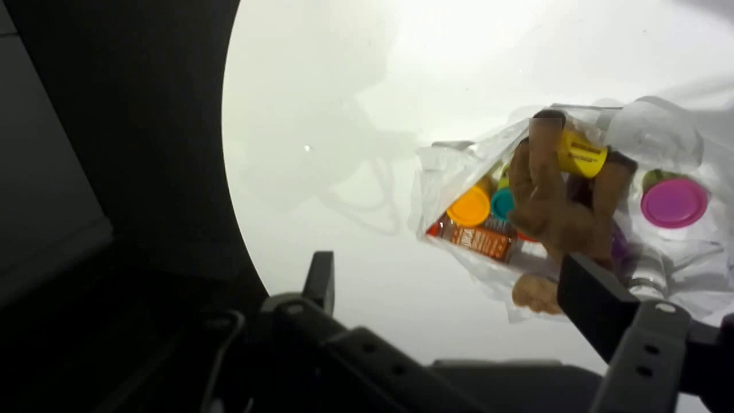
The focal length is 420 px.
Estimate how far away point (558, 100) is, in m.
0.441
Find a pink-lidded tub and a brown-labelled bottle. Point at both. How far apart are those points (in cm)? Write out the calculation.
Pink-lidded tub: at (674, 202), depth ≈ 39.6 cm
Brown-labelled bottle: at (481, 241), depth ≈ 50.3 cm
Offset across the image ≈ 15.8 cm
Depth offset = 50.3 - 39.6 = 10.7 cm
Straight-line distance = √(offset across the image² + depth offset²) = √(15.8² + 10.7²) = 19.1 cm
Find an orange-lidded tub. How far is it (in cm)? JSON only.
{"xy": [469, 206], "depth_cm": 48.2}
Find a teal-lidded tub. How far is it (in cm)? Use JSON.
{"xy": [502, 203], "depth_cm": 46.5}
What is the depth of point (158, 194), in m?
2.075
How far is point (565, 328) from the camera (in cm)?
57.1
